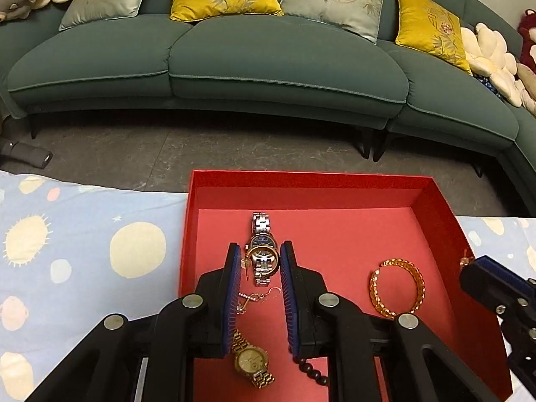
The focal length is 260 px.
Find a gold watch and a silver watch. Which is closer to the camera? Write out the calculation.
Gold watch: at (250, 361), depth: about 14.0 cm
Silver watch: at (262, 256), depth: about 19.8 cm
Depths: 14.0 < 19.8
Closer: gold watch
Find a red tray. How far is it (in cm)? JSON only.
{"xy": [344, 224], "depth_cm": 24.0}
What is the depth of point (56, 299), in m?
0.150
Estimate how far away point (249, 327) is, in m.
0.168
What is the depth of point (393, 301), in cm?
18.9
